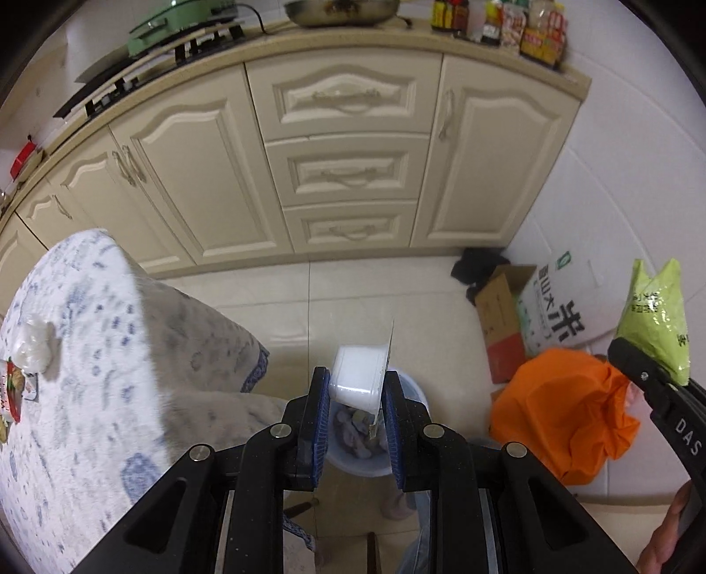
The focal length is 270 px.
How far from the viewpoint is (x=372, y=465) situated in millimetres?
580

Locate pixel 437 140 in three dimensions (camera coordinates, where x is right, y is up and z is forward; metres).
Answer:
(0.204, 0.411, 0.555)

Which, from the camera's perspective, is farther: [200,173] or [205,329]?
[200,173]

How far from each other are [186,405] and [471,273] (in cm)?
99.7

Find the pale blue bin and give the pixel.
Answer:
(360, 463)

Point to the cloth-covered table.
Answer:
(88,353)

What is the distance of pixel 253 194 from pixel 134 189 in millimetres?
392

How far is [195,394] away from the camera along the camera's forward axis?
0.507 feet

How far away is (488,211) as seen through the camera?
78.0 cm

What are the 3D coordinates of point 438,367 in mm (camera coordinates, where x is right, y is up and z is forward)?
(276, -188, 843)

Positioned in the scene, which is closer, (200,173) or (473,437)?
(200,173)

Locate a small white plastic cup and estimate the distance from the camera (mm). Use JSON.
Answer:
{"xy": [358, 375], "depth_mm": 117}

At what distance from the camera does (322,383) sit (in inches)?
4.31

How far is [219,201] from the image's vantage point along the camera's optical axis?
68.7 centimetres

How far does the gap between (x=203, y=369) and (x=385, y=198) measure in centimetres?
66.3

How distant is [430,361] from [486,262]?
0.43 meters

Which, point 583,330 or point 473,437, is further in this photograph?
point 473,437

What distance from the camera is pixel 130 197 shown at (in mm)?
581

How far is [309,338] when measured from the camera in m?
0.89

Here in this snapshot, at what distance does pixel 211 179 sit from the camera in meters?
0.61
